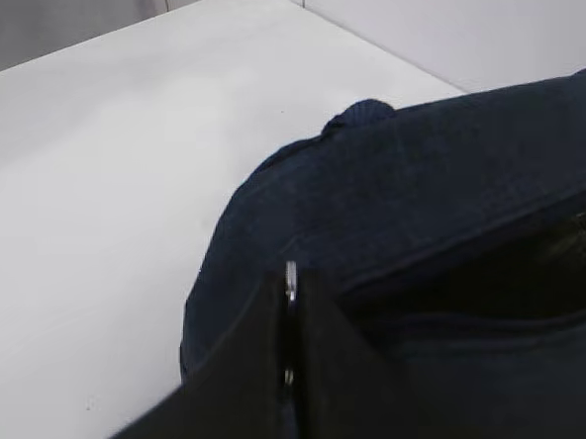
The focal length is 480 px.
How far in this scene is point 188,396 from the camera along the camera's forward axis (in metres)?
0.070

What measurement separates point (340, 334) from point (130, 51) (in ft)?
2.021

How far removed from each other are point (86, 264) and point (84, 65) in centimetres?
31.7

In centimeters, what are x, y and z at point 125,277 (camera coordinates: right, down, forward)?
(-13.0, 4.5, 38.1)

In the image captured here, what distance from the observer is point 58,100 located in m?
0.546

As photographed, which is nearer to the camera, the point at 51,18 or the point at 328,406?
the point at 328,406

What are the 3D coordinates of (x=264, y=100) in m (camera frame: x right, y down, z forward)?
(-0.031, -0.132, 0.534)

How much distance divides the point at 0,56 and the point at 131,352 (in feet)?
2.906

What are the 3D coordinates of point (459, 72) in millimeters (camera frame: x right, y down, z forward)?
(180, -159, 523)

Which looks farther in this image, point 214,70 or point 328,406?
point 214,70

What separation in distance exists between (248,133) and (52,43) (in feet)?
2.428

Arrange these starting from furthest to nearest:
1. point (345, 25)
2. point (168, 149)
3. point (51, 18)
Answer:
point (51, 18)
point (345, 25)
point (168, 149)

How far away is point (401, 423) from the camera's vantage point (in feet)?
0.206

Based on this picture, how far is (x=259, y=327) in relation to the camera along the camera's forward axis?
0.296 feet

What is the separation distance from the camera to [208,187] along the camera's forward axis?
0.444m

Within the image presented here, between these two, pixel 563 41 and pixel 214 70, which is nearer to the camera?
pixel 563 41

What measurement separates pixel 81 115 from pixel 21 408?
0.319 metres

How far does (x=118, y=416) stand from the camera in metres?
0.310

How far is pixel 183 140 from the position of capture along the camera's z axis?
1.611ft

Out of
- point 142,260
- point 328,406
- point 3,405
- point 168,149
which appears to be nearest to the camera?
point 328,406

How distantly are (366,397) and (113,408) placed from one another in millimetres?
289

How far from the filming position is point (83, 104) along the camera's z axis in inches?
21.26

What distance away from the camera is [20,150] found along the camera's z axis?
487mm
